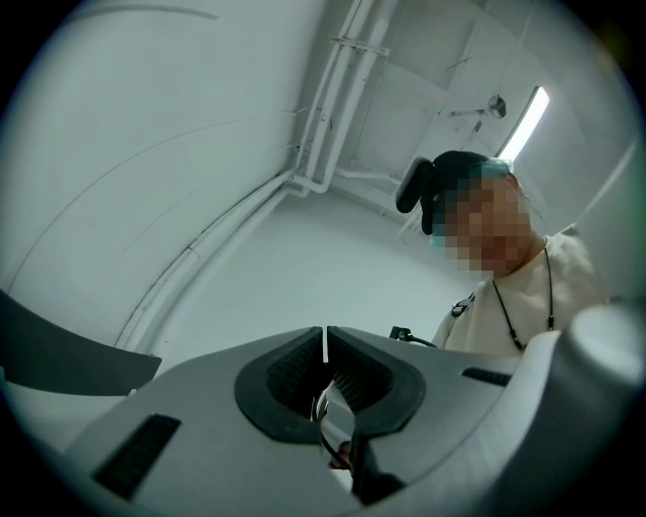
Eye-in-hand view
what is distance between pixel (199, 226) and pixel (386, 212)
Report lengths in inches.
Around 87.3 inches.
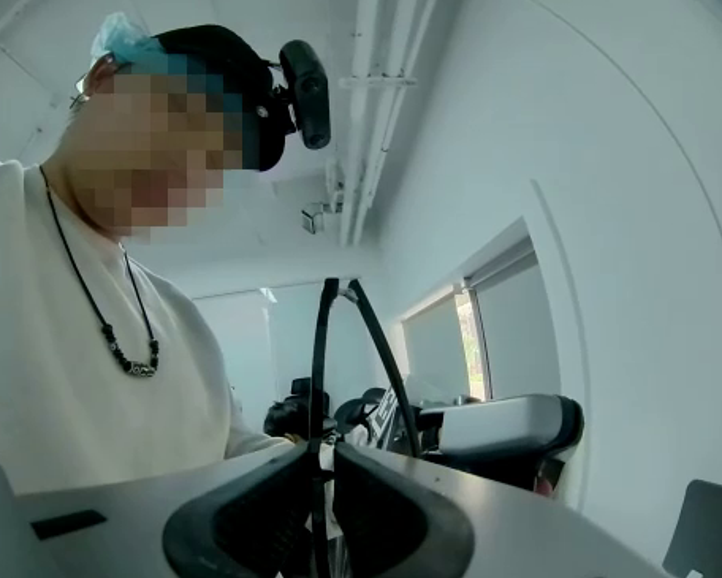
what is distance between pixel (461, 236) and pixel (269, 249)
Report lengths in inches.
Around 90.5 inches.
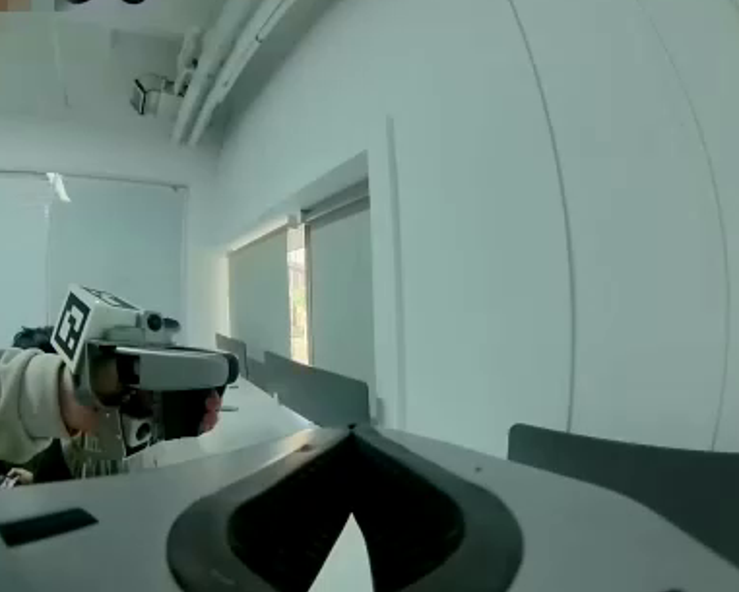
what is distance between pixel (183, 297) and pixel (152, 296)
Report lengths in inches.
Around 10.6 inches.
